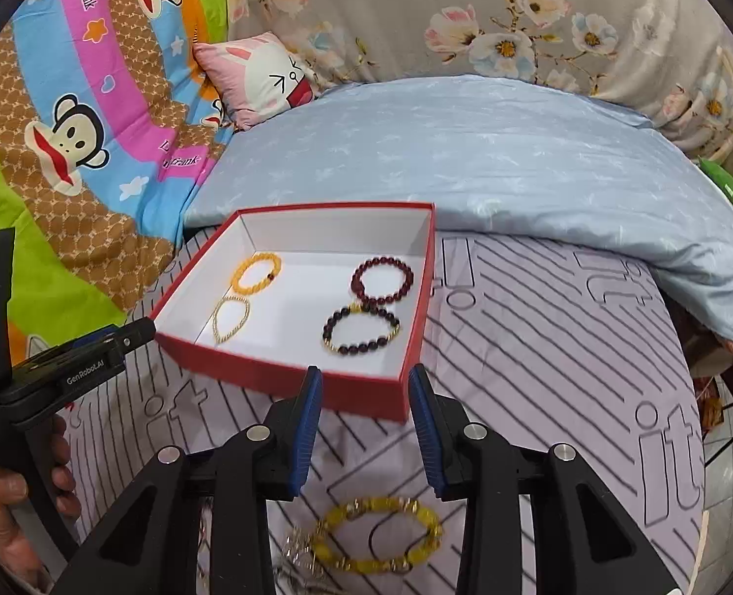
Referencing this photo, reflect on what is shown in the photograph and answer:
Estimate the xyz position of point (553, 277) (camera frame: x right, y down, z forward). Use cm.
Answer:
(18.8, -2.1, 26.5)

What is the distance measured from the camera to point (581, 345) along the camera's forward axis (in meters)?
0.211

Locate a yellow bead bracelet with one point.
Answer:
(378, 535)

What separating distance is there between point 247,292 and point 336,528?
248 millimetres

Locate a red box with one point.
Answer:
[284,371]

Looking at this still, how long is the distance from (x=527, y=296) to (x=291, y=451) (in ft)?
0.838

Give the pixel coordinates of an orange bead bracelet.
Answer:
(256, 272)

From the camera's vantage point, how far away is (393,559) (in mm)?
135

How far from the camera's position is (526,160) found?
38.4cm

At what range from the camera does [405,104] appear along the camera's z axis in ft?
2.164

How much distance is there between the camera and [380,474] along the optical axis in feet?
0.582

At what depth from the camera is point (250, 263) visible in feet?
1.154

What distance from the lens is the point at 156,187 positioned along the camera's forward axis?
0.451 m

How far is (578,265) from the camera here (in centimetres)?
27.1

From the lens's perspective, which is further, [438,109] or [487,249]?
[438,109]

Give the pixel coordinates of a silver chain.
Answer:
(309, 585)

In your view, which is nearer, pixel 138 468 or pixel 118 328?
pixel 118 328

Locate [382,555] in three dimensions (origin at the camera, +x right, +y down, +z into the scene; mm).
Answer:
(10, 161, 139)

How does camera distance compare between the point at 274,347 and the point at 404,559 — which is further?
the point at 274,347

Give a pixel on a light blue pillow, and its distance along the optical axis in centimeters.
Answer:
[461,147], 42.8 centimeters

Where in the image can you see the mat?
[535,363]

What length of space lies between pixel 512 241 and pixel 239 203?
364 mm

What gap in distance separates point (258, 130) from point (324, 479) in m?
0.817
